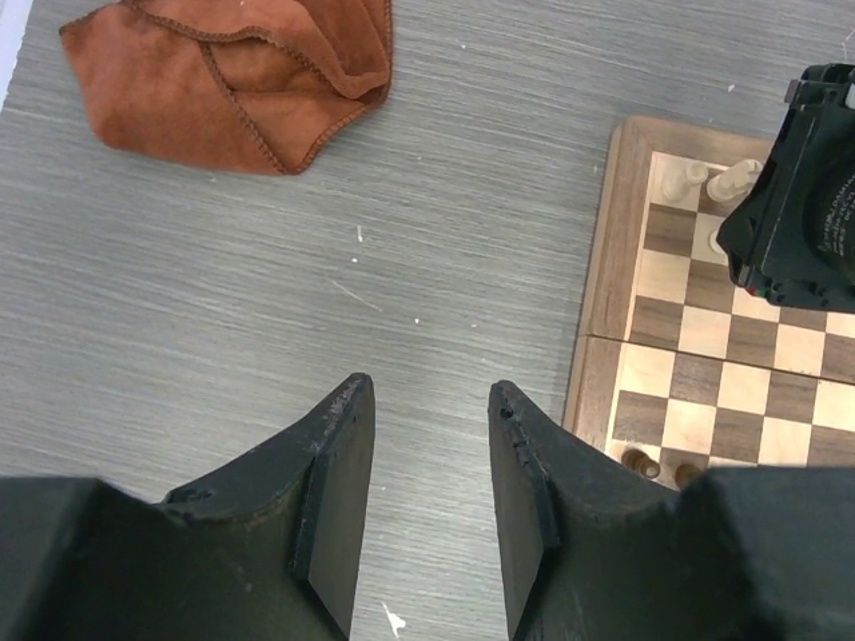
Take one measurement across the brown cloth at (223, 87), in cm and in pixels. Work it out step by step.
True size ≈ 19.0 cm
Endpoints: (82, 87), (389, 87)
Apparent size = 389 − 82 = 307 px
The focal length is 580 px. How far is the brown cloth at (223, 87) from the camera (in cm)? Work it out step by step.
Distance from the camera = focal length × true size / apparent size = 580 × 19.0 / 307 = 35.9 cm
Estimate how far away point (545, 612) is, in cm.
7.0
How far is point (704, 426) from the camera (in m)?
0.350
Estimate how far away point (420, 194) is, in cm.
37.9
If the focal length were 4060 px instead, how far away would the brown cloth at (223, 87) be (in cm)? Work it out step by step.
Distance from the camera = focal length × true size / apparent size = 4060 × 19.0 / 307 = 251.3 cm
